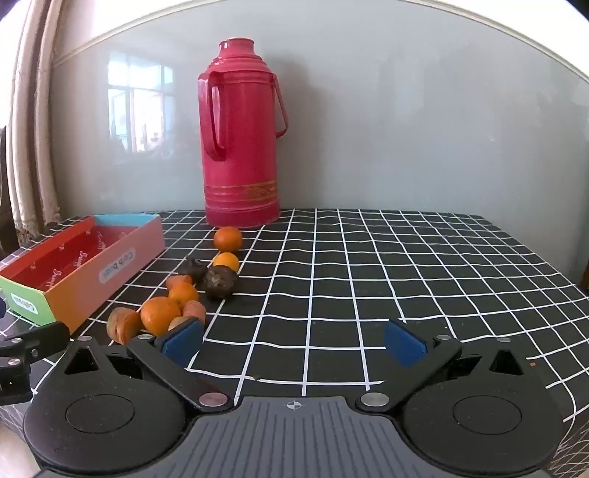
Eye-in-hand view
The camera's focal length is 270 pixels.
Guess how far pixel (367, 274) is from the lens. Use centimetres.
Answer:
Somewhere near 33.4cm.
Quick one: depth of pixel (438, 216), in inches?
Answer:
Roughly 21.8in from the viewpoint.
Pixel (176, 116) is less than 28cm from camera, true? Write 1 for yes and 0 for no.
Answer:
0
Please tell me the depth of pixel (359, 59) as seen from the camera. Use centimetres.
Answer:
Approximately 47.5cm.
